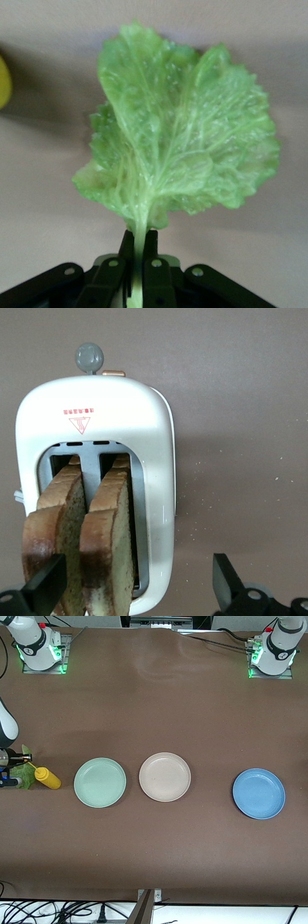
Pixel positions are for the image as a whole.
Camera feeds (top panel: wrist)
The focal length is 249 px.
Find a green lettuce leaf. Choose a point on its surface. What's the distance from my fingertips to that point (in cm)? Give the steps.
Where the fingertips would meet: at (142, 245), depth ≈ 16.4 cm
Green lettuce leaf: at (175, 154), depth ≈ 14.1 cm
Ahead = object depth − fingertip depth = 14.1 − 16.4 = -2.3 cm
Right of the fingertips ≈ 2.1 cm
Down from the fingertips ≈ -6.0 cm
Straight-line distance = √(ahead² + right² + down²) = √((-2.3)² + 2.1² + (-6.0)²) = 6.8 cm
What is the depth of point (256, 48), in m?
0.133
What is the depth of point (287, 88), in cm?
14.1
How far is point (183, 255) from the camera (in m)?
0.217
